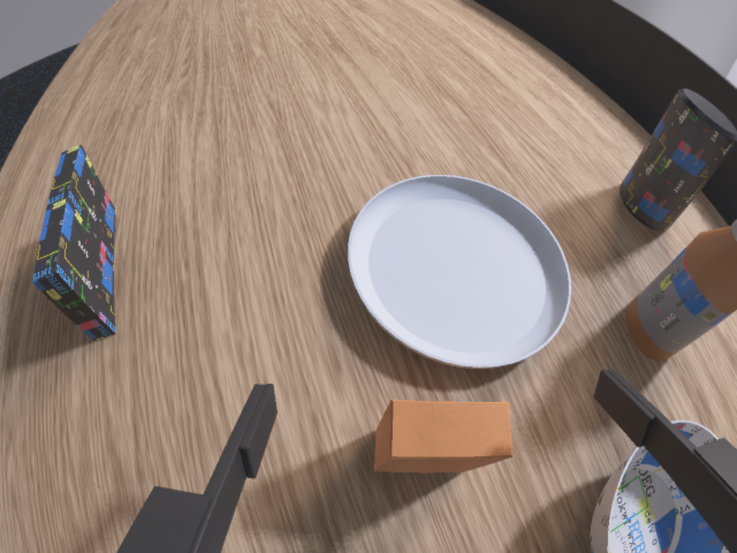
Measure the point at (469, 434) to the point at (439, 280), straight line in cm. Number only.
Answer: 11.9
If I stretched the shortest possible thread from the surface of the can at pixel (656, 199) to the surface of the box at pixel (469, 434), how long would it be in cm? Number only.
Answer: 25.8
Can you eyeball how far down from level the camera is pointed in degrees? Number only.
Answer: 56
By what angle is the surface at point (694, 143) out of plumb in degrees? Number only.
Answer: 0
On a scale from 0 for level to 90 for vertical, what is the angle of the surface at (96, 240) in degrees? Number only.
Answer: 90
